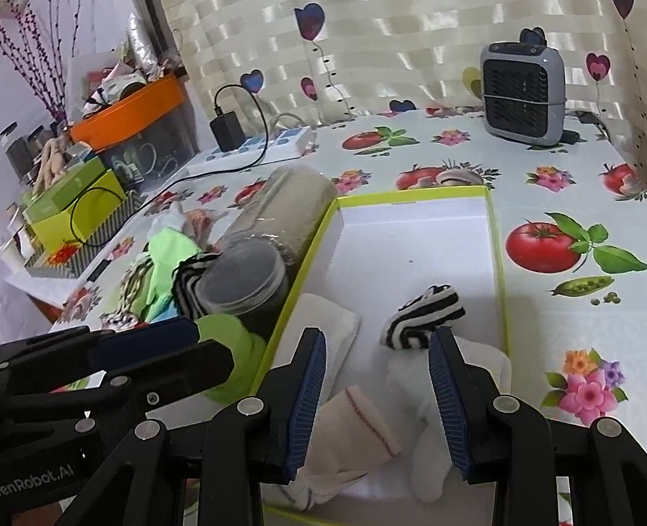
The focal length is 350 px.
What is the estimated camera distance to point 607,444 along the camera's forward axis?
0.167 feet

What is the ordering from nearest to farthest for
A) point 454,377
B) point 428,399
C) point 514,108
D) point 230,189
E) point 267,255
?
point 454,377
point 428,399
point 267,255
point 514,108
point 230,189

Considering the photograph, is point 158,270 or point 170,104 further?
point 170,104

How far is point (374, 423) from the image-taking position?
0.516 feet

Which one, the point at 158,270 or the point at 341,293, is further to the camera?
the point at 158,270

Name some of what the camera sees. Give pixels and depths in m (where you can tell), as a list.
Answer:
- white socks [438,440]
- red-lined sock roll [356,415]: 0.161 m

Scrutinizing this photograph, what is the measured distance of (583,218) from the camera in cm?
26.3

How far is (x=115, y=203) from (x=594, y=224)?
79.2 centimetres

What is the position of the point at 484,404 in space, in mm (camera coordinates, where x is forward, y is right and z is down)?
(77, 39, 36)

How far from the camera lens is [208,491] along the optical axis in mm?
55

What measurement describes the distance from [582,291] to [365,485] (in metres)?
0.205

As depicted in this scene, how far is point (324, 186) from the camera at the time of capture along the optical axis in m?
0.347

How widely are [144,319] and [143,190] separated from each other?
45.8 centimetres

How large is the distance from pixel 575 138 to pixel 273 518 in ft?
1.762

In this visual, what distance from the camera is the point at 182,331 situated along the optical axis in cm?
16.6

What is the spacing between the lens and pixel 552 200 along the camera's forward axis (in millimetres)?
295

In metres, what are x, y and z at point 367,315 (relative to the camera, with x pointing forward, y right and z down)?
(0.267, 0.034, 0.041)

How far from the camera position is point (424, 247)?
30.1 cm
